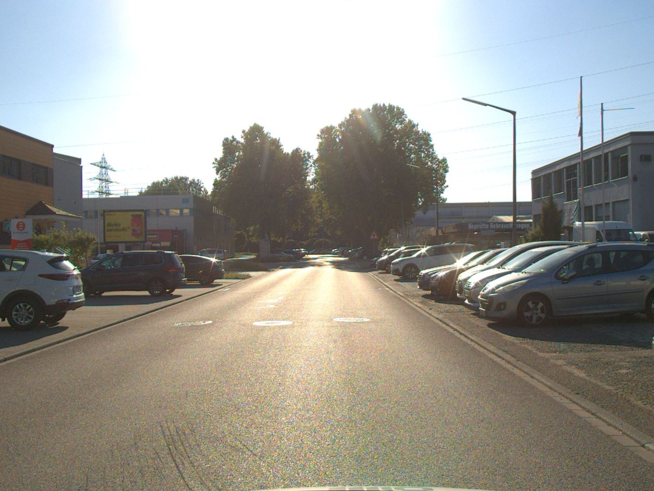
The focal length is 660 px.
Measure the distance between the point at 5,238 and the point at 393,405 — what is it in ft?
109

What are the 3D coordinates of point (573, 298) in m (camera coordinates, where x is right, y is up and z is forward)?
(4.79, -0.99, 12.70)

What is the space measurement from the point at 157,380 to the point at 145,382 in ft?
0.49

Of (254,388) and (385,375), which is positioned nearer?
(254,388)

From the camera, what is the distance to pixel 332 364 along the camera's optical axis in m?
8.92

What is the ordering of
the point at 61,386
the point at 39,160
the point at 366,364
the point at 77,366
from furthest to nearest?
1. the point at 39,160
2. the point at 77,366
3. the point at 366,364
4. the point at 61,386

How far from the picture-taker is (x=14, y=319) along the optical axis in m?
14.2

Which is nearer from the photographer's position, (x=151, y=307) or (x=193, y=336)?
(x=193, y=336)

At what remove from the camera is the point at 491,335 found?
38.8 ft

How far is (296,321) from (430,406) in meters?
8.48

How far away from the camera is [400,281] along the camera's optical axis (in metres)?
33.5

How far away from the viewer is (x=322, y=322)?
14.5 metres

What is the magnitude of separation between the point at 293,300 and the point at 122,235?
143 ft

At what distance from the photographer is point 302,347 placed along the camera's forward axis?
34.9 ft

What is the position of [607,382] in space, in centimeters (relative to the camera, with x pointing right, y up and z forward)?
(319, -149, 743)

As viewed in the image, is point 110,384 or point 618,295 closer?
point 110,384

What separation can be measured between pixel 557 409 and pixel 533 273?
6.91m

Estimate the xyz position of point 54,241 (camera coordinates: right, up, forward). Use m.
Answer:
(-16.28, 0.22, 40.01)

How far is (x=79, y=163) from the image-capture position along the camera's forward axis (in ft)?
202

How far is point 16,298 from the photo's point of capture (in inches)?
567

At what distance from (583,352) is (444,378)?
9.48ft

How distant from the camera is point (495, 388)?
7.35 metres

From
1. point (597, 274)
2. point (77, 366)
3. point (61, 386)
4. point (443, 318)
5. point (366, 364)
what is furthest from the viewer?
point (443, 318)
